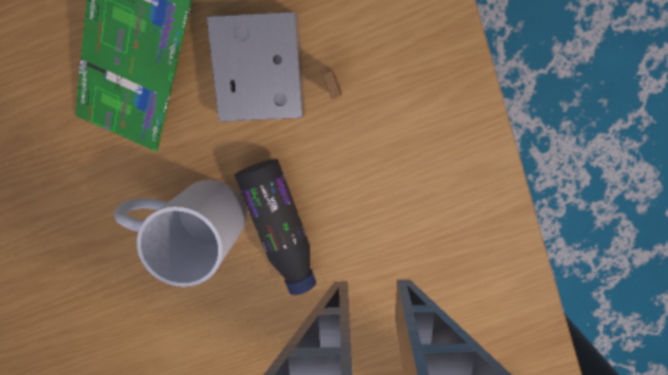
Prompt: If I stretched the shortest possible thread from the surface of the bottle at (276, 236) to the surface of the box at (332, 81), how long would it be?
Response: 7.9 cm

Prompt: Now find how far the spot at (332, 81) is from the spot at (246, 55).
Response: 8.4 cm

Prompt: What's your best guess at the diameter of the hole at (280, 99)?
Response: 1.2 cm

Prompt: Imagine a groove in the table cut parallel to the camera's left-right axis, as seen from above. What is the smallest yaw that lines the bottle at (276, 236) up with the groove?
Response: 71°

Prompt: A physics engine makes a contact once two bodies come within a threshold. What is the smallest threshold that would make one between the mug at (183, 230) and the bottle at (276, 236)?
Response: 1.0 cm

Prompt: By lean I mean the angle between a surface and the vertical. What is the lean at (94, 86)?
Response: 72°

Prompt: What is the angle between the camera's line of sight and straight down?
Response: 16°

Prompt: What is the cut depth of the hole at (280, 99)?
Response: 0.8 cm

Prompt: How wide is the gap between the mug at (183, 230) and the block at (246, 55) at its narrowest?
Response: 6.5 cm

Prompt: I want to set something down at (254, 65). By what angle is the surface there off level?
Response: 0°

